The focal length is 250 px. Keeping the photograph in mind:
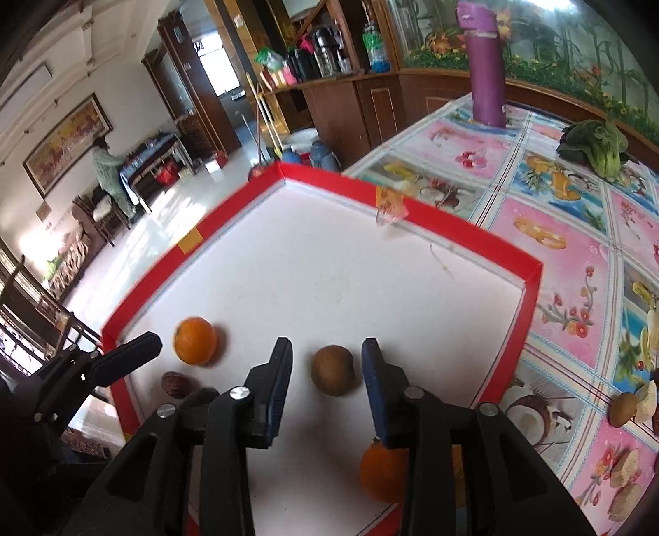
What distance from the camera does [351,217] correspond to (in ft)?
0.68

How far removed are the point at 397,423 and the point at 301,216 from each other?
0.19 meters

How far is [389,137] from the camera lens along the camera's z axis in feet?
4.16

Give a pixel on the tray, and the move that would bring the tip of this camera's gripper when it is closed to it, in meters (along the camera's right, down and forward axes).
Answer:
[453,231], offset (0.085, -0.069, 0.026)

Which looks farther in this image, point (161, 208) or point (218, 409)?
point (161, 208)

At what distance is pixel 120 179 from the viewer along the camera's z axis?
2339 mm

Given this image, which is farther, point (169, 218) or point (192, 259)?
point (169, 218)

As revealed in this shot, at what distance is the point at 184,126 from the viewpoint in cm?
308.5

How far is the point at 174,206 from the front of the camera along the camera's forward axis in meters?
2.50

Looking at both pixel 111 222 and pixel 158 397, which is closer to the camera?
pixel 158 397

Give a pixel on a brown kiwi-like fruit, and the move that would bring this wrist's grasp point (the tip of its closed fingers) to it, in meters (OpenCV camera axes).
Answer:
[333,370], offset (0.002, 0.006, -0.017)

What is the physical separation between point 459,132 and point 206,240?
364mm

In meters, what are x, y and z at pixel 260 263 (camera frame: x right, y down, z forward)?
(-0.053, -0.012, 0.199)

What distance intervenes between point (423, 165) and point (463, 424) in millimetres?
259

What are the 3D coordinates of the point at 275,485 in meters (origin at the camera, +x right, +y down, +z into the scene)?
(-0.027, 0.109, 0.099)

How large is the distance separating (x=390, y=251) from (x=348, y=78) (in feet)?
4.30

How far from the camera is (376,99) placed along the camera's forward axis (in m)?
1.09

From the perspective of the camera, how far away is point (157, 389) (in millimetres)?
149

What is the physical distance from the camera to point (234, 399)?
73mm
